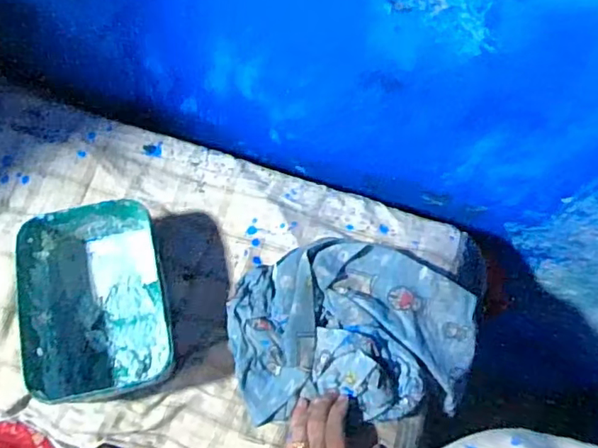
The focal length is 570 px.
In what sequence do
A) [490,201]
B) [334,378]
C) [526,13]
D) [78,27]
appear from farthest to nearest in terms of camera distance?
[490,201]
[78,27]
[334,378]
[526,13]

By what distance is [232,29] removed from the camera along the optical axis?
64.4 centimetres

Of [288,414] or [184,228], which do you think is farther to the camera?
[184,228]

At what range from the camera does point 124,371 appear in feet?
2.053

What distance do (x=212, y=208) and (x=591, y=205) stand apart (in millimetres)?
459

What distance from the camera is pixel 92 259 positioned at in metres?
0.666

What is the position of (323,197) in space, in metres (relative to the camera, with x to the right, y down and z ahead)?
(0.031, -0.034, 0.717)

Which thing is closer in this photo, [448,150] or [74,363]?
[74,363]

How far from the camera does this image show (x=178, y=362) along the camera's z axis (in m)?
0.629

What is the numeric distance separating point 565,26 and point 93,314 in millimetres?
561

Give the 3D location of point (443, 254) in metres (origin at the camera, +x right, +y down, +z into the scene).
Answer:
(0.177, 0.038, 0.695)

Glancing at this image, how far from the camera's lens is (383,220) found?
70.4 centimetres

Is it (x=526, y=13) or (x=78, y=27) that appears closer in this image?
(x=526, y=13)

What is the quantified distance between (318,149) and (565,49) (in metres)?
0.343

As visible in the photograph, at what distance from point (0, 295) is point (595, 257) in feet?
2.484

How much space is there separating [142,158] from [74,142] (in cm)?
8.4

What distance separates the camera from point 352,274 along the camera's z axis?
63.8cm

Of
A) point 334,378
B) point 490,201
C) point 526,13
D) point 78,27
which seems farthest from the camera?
point 490,201

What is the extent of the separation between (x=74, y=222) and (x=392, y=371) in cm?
38.5

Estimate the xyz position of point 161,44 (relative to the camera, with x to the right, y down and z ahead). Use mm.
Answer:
(-166, -218, 688)

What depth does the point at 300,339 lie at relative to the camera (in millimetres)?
604

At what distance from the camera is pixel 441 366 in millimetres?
623

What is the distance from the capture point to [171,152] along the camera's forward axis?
74.3 cm
